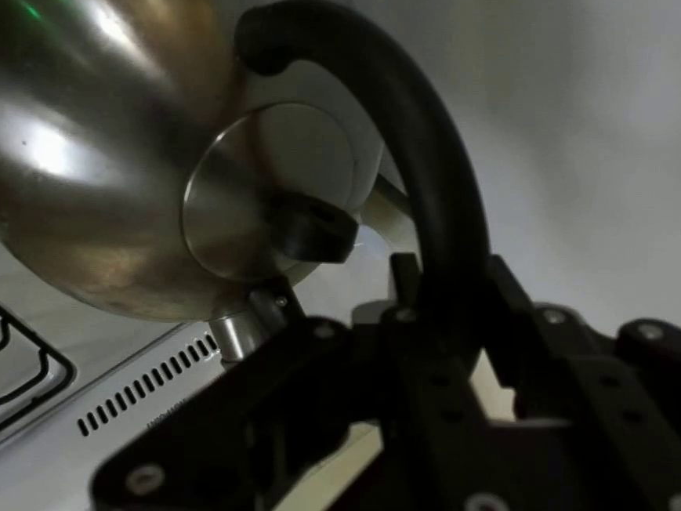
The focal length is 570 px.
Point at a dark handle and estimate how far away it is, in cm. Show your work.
Pixel: (294, 30)
Edges: (283, 1), (484, 269)
Size in pixels = √((484 − 283)² + (269 − 1)²) = 335 px
Actual size ≈ 8.9 cm
Distance = focal length × actual size ÷ size in pixels = 570 × 8.9 ÷ 335 = 15.1 cm
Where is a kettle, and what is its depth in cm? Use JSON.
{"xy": [168, 171], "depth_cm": 17.8}
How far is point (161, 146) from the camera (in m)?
0.176
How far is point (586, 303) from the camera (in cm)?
54.1
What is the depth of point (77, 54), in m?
0.168
